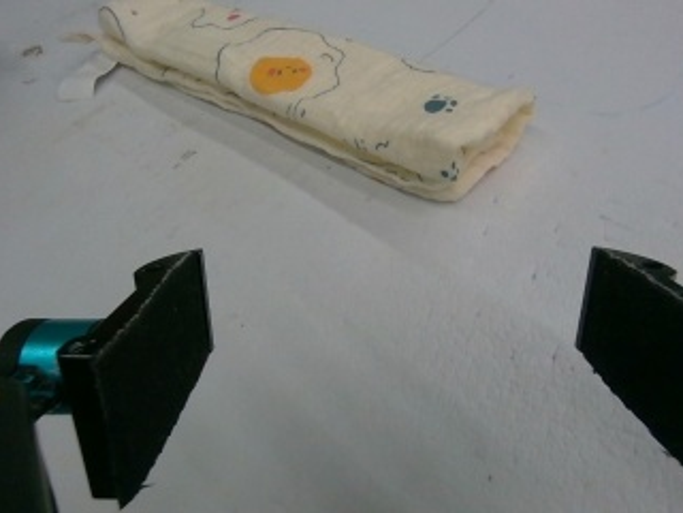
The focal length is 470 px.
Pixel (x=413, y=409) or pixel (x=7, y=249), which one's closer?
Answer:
pixel (x=413, y=409)
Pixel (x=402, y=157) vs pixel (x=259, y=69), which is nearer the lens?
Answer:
pixel (x=402, y=157)
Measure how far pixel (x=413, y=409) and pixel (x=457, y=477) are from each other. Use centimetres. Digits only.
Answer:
2.4
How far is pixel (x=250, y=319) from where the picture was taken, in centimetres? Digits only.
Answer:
18.0
